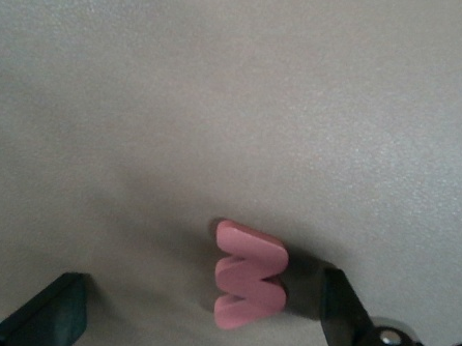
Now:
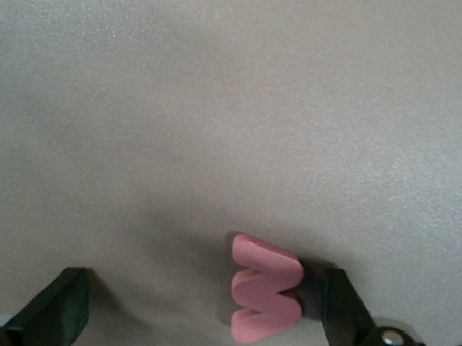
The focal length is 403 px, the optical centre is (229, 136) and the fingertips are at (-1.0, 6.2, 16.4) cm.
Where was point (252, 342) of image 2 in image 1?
[235, 328]
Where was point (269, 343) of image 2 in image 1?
[252, 329]
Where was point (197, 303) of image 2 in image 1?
[179, 289]
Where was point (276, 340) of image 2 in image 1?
[259, 326]
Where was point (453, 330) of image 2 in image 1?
[433, 315]
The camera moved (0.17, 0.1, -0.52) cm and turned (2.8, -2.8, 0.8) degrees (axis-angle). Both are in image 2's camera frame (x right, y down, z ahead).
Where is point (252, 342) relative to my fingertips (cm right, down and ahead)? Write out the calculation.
In image 1: (235, 328)
Lens distortion: small
Without the rotation = (235, 328) rotated by (-2.8, 2.8, -0.8) degrees = (258, 353)
Parallax in y = 353 - 342 = 11 px
Pixels from centre = 353 - 136 = 217 px
Depth = (focal length * move down - pixels from centre * move ahead) / parallax = (403 * 0.1 - 217 * (-0.52)) / 11 = (40.3 - (-112.84)) / 11 = 153.14 / 11 = 13.9 cm
Right of the camera = (x - centre x) * depth / focal length = (252 - 229) * 13.9 / 403 = 0.8 cm
Down from the camera = (y - centre y) * depth / focal length = (342 - 136) * 13.9 / 403 = 7.1 cm
From the fingertips = (right, down, depth) - fingertips = (0.8, 7.1, 13.9) - (-1.0, 6.2, 16.4) = (1.8, 0.9, -2.5) cm
Between the fingers? maybe
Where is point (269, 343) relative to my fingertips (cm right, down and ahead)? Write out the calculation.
In image 1: (252, 329)
Lens distortion: small
Without the rotation = (252, 329) rotated by (-2.8, 2.8, -0.8) degrees = (276, 354)
Parallax in y = 354 - 343 = 11 px
Pixels from centre = 354 - 136 = 218 px
Depth = (focal length * move down - pixels from centre * move ahead) / parallax = (403 * 0.1 - 218 * (-0.52)) / 11 = (40.3 - (-113.36)) / 11 = 153.66 / 11 = 14.0 cm
Right of the camera = (x - centre x) * depth / focal length = (269 - 229) * 14.0 / 403 = 1.4 cm
Down from the camera = (y - centre y) * depth / focal length = (343 - 136) * 14.0 / 403 = 7.2 cm
From the fingertips = (right, down, depth) - fingertips = (1.4, 7.2, 14.0) - (-1.0, 6.2, 16.4) = (2.4, 1.0, -2.4) cm
Between the fingers? maybe
